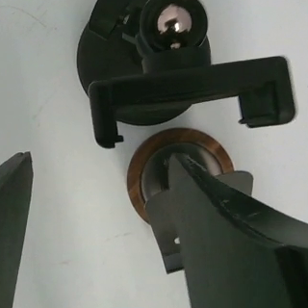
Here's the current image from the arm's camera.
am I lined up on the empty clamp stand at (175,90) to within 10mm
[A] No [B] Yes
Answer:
[A] No
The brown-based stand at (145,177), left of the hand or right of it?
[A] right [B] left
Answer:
[A] right
